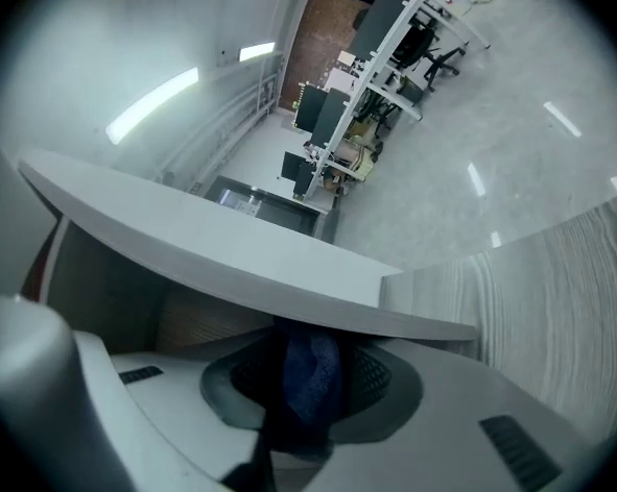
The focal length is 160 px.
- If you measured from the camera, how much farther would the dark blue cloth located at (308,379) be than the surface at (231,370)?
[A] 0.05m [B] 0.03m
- [B]
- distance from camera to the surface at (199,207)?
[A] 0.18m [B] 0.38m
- [A]
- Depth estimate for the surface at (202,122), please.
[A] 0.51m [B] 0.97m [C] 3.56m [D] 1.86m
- [D]
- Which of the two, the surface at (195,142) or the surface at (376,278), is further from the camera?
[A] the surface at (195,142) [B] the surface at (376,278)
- [A]
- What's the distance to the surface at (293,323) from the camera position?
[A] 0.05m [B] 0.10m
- [B]
